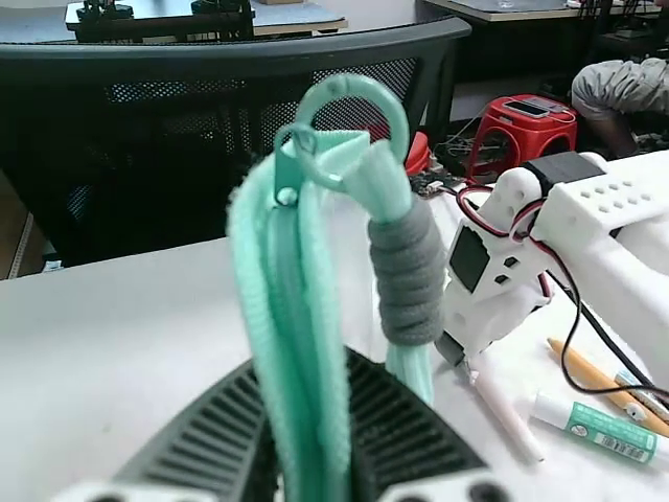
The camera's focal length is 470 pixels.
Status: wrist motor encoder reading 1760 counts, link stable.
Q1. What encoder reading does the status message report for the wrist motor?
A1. The reported encoder reading is 1760 counts.

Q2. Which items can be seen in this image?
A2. A teal fabric item with a ring, a white robot arm, pen-like objects, a green and white tube, a mesh-backed chair and a red stool.

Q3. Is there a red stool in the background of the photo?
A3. Yes, a red stool is visible in the background.

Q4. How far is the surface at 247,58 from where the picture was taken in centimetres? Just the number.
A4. 44.3

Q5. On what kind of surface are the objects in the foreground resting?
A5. A white tabletop.

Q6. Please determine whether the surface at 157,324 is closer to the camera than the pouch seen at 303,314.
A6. nope

